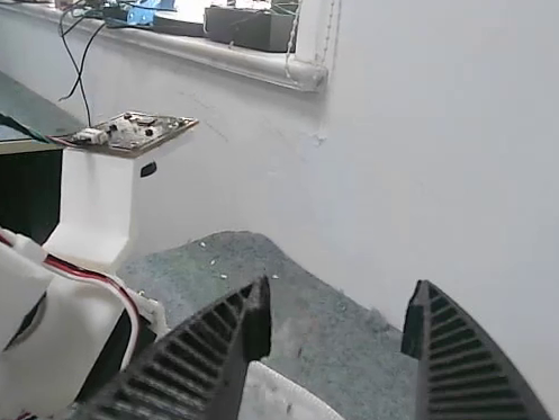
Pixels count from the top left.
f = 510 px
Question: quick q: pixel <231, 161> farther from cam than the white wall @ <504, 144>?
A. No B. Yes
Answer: B

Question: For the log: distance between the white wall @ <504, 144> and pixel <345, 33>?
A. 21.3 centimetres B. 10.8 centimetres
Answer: A

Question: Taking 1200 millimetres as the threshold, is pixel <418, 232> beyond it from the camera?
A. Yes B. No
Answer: B

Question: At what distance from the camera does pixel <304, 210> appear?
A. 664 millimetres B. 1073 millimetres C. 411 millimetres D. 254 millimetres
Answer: A

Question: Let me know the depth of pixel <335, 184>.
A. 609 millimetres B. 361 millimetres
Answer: A

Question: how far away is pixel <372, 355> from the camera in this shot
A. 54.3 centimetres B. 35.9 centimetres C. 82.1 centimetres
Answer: A

